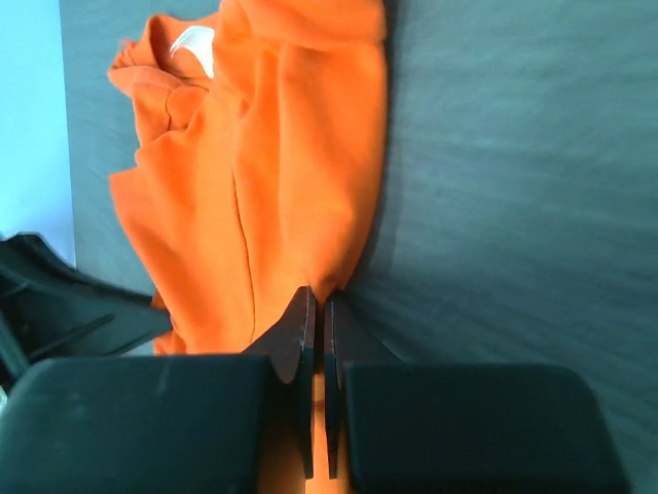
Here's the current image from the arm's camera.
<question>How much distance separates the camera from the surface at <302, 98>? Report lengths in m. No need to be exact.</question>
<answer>0.14 metres.</answer>
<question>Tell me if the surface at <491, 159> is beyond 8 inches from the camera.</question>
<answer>No.</answer>
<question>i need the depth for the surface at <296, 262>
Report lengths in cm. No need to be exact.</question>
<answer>15 centimetres.</answer>
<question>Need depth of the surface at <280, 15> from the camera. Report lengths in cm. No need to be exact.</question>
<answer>14 centimetres.</answer>
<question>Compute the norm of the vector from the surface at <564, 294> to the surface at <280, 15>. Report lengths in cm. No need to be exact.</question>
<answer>13 centimetres.</answer>
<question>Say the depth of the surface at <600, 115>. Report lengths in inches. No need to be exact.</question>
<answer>3 inches.</answer>
